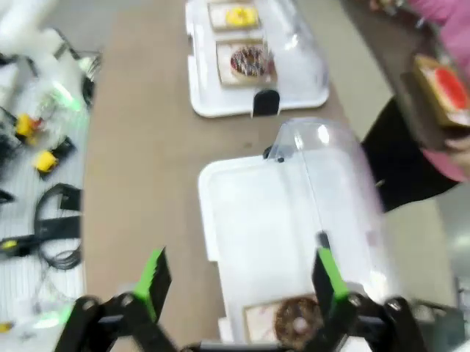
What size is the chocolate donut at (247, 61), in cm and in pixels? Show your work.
Real size ~ 7.5 cm
Opposite edges: (230, 61), (264, 61)
Apparent size = 264 - 230 = 34 px
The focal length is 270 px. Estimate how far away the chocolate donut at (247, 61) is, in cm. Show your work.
Distance = focal length * real size / apparent size = 270 * 7.5 / 34 = 59.6 cm
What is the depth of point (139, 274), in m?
0.442
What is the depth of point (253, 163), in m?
0.488
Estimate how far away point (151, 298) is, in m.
0.105
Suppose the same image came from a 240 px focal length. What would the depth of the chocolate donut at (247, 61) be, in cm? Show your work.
Distance = focal length * real size / apparent size = 240 * 7.5 / 34 = 52.9 cm
